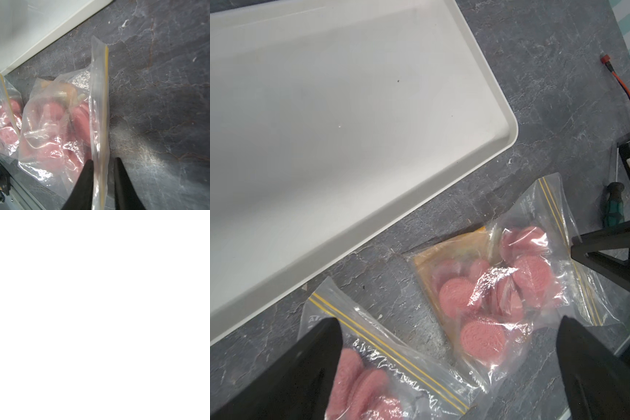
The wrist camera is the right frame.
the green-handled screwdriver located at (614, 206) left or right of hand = right
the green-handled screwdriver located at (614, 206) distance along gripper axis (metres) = 0.27
